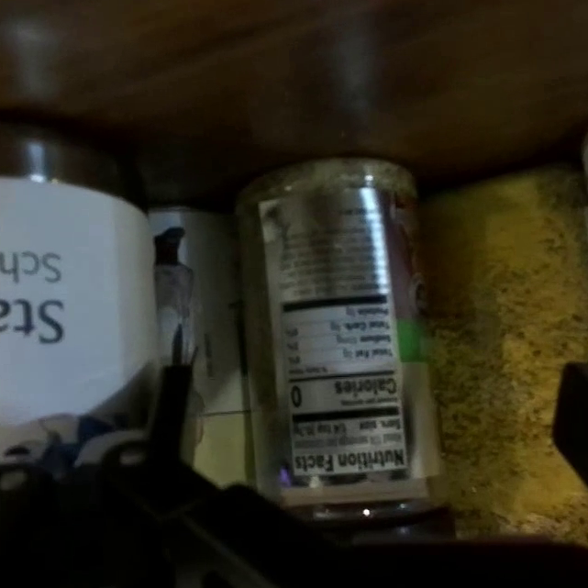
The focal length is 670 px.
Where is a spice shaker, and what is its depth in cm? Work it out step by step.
Pixel: (342, 336)
Edge pixels: (324, 161), (354, 519)
Apparent size = sqrt((354 - 324)^2 + (519 - 161)^2) = 359 px
Physical size: about 9.6 cm
Distance = focal length * physical size / apparent size = 670 * 9.6 / 359 = 17.9 cm
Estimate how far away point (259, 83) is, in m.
0.140
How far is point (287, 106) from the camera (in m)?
0.153
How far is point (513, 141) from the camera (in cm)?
18.5
